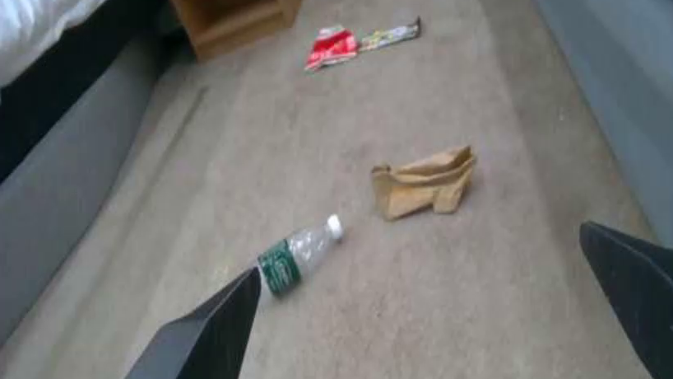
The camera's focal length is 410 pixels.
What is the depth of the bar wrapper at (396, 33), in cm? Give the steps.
True span: about 18.6 cm
Edges: (359, 45), (421, 26)
Apparent span = sqrt((421 - 359)^2 + (45 - 26)^2) = 65 px
Distance = focal length * true span / apparent span = 410 * 18.6 / 65 = 117.3 cm
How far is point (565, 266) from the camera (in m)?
0.56
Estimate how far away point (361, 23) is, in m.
1.32
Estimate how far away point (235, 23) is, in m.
1.53
